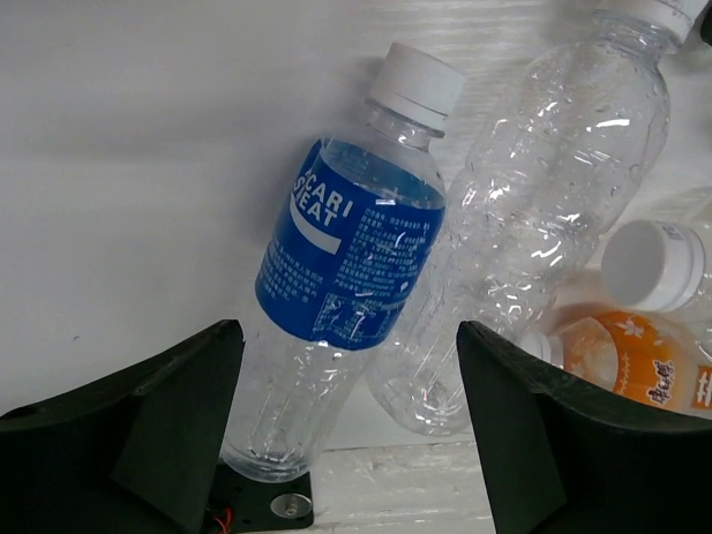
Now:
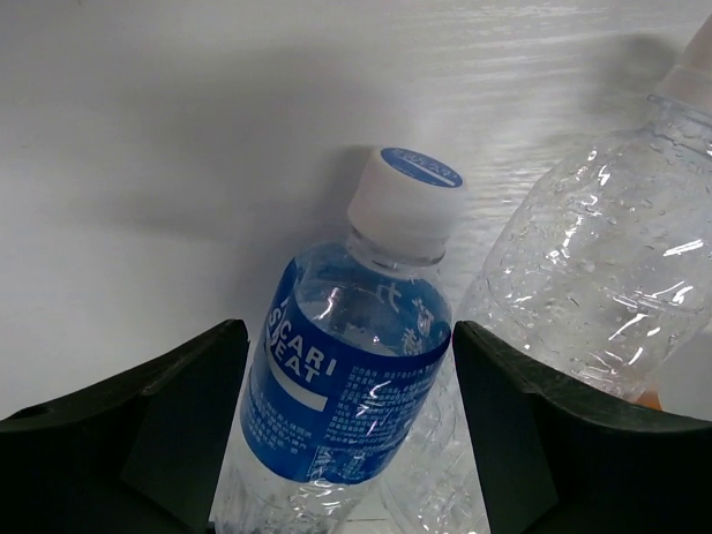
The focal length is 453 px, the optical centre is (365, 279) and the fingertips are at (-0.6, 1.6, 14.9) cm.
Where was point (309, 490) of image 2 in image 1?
[313, 352]
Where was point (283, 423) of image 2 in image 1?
[299, 271]
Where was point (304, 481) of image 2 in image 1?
[309, 339]
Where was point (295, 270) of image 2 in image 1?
[321, 144]
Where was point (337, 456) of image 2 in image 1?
[341, 309]
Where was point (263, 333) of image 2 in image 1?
[287, 200]
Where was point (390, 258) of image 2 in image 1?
[402, 130]
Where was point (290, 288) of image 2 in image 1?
[316, 156]
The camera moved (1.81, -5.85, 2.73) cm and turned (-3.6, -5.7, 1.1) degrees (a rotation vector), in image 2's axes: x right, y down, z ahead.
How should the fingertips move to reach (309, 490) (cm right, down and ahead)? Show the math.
In image 1: (313, 352)
Lens distortion: small
Without the rotation = (313, 352) rotated by (3.6, 5.7, -1.1) degrees = (360, 323)
Disparity in y = 323 - 490 = -167 px
Pixels from centre = 323 - 279 = 44 px
Depth = (focal length * move down - pixels from centre * move ahead) / disparity = (453 * (-5.85) - 44 * 2.73) / (-167) = (-2650.05 - 120.12) / (-167) = -2770.17 / (-167) = 16.6 cm
Right of the camera = (x - centre x) * depth / focal length = (309 - 365) * 16.6 / 453 = -2.1 cm
Down from the camera = (y - centre y) * depth / focal length = (490 - 279) * 16.6 / 453 = 7.7 cm
From the fingertips = (right, down, depth) - fingertips = (-2.1, 7.7, 16.6) - (-0.6, 1.6, 14.9) = (-1.5, 6.1, 1.7) cm
Between the fingers? no
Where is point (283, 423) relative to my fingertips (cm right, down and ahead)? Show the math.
In image 1: (299, 271)
Lens distortion: small
Without the rotation = (299, 271) rotated by (3.6, 5.7, -1.1) degrees = (344, 243)
Disparity in y = 243 - 423 = -180 px
Pixels from centre = 243 - 279 = -36 px
Depth = (focal length * move down - pixels from centre * move ahead) / disparity = (453 * (-5.85) - (-36) * 2.73) / (-180) = (-2650.05 - (-98.28)) / (-180) = -2551.77 / (-180) = 14.2 cm
Right of the camera = (x - centre x) * depth / focal length = (283 - 365) * 14.2 / 453 = -2.6 cm
Down from the camera = (y - centre y) * depth / focal length = (423 - 279) * 14.2 / 453 = 4.5 cm
From the fingertips = (right, down, depth) - fingertips = (-2.6, 4.5, 14.2) - (-0.6, 1.6, 14.9) = (-2.0, 2.9, -0.7) cm
Between the fingers? maybe
